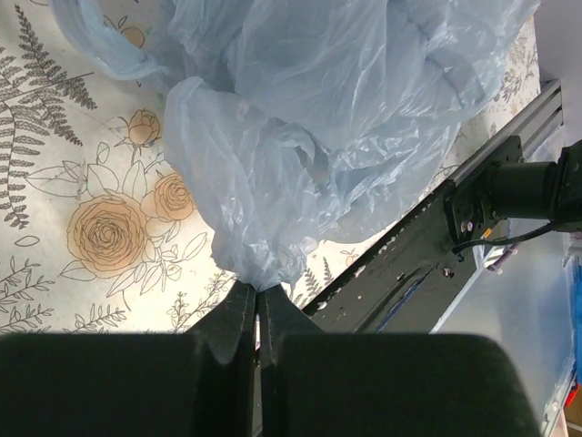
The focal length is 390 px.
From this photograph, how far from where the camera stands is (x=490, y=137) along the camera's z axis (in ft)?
1.597

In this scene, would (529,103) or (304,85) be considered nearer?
(304,85)

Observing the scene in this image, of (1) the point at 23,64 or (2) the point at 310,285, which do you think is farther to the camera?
(2) the point at 310,285

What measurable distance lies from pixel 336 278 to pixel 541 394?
0.584 metres

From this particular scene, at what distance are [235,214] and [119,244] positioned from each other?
0.097 m

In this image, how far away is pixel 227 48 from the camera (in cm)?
15.1

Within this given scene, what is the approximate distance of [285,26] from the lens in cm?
13.8

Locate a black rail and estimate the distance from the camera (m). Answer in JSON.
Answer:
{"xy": [406, 264], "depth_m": 0.369}

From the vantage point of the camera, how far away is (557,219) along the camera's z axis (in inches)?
15.63

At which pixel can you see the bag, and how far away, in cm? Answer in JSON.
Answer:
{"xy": [315, 109], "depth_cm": 13.8}

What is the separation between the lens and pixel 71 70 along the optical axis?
173 mm

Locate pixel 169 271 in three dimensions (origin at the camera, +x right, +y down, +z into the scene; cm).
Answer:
(-6.7, 2.9, 21.1)

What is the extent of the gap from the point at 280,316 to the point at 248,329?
1.1 cm

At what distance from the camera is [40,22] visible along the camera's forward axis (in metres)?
0.163

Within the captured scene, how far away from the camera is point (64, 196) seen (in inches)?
6.81

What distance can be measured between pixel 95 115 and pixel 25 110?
0.096ft

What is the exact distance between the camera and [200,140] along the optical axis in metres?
0.128

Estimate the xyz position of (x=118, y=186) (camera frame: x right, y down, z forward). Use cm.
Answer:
(-8.6, -1.6, 19.0)

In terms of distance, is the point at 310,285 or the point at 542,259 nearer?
the point at 310,285
